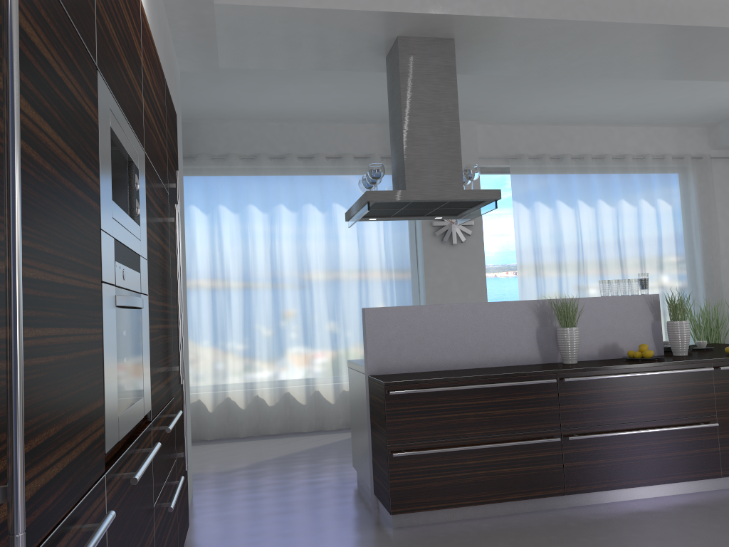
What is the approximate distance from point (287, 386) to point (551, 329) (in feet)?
11.4

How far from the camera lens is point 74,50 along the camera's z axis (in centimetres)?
136

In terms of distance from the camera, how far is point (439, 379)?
376cm

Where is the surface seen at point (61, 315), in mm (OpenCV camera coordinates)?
(-570, 78, 1189)

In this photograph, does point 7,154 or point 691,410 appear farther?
point 691,410

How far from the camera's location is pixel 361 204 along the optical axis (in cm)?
452

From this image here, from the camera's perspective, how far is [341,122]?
24.0ft

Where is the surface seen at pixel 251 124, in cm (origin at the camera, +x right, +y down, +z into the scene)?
(-128, -170, 718)

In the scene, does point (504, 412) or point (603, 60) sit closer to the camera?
point (504, 412)

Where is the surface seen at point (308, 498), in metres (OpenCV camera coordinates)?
(-0.39, 1.57, 4.40)

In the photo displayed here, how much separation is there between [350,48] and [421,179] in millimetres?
1132

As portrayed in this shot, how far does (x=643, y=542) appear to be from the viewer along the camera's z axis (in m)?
3.29

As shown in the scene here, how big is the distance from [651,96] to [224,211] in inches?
192

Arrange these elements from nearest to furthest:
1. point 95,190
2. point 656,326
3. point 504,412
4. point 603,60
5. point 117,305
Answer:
1. point 95,190
2. point 117,305
3. point 504,412
4. point 656,326
5. point 603,60

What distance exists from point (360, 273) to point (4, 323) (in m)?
6.31

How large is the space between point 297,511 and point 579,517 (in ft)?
5.74

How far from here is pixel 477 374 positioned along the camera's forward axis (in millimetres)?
3845

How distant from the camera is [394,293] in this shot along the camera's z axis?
24.0 feet

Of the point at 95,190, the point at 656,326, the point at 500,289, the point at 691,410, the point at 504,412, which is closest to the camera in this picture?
the point at 95,190

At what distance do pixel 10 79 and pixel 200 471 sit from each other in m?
5.03

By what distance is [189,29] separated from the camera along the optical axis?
4.20 m

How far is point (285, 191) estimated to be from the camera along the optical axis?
7.12 metres

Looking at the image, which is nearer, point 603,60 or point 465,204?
point 465,204
